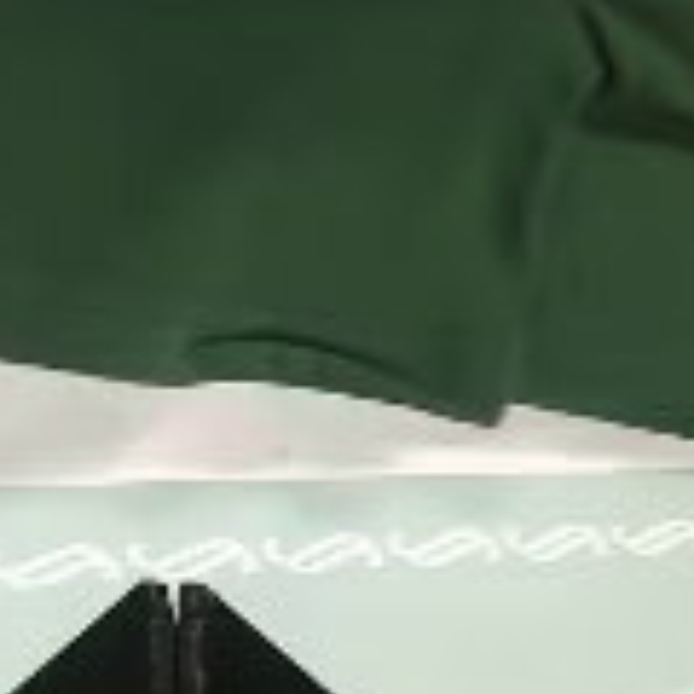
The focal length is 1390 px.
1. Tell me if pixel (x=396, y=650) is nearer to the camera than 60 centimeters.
Yes.
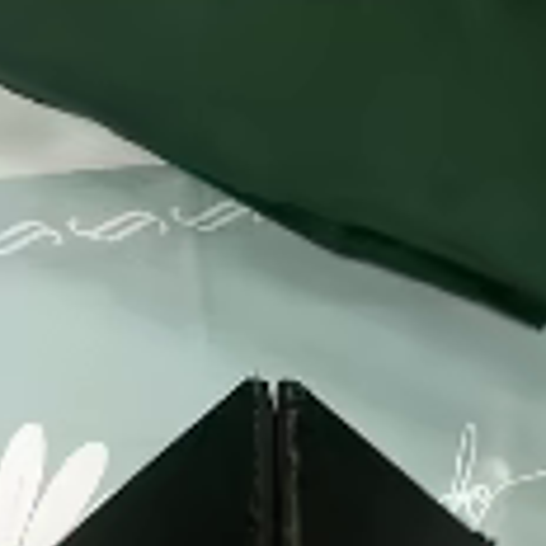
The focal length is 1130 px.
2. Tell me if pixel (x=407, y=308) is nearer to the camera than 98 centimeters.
Yes.
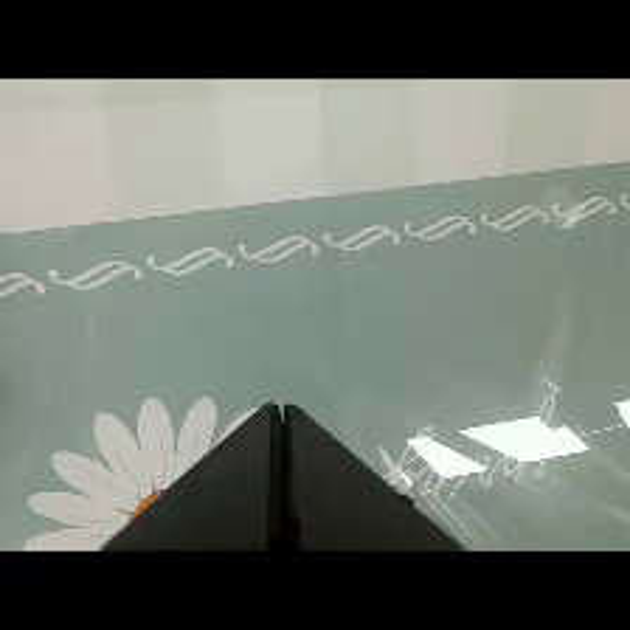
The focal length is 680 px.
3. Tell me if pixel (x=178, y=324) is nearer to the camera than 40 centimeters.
Yes.
